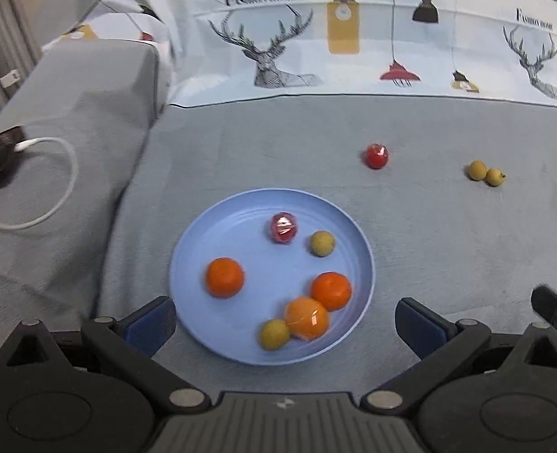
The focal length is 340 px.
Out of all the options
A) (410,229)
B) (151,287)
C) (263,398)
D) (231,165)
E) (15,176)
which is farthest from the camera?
(231,165)

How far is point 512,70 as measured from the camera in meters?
0.561

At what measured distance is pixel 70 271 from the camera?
260mm

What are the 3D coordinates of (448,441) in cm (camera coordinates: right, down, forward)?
(2.9, 3.8, 4.4)

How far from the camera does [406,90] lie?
540 mm

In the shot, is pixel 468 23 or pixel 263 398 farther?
pixel 468 23

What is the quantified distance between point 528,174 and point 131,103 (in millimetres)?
580

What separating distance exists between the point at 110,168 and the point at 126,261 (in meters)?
0.106

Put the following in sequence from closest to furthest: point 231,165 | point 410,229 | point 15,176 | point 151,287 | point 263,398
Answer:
point 263,398 < point 15,176 < point 151,287 < point 410,229 < point 231,165

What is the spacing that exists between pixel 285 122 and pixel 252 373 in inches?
14.34

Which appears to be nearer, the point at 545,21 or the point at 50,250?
the point at 50,250

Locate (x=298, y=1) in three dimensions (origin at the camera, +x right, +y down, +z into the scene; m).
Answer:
(0.033, -0.410, 0.518)

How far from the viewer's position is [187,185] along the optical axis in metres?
0.426

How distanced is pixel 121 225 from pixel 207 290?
0.130m

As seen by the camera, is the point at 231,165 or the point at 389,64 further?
the point at 389,64

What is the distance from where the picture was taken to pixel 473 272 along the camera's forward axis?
326mm

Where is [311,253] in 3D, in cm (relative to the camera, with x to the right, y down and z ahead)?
(3.4, 2.8, 35.0)

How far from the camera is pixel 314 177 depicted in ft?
1.409

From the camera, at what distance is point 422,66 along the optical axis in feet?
1.870

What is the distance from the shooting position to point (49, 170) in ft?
0.861

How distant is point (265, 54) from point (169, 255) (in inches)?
17.02

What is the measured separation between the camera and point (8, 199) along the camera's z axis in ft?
0.733

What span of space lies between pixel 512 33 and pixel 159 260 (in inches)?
31.61
